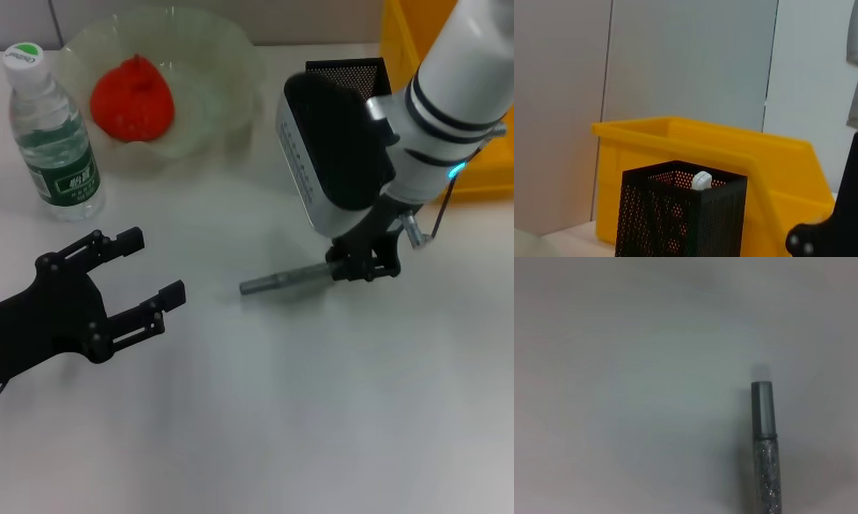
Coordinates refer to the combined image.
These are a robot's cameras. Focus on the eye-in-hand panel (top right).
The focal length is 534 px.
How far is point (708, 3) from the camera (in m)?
0.750
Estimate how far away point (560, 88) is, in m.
0.546
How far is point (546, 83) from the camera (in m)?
0.529
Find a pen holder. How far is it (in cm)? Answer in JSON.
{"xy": [677, 239], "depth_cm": 37.6}
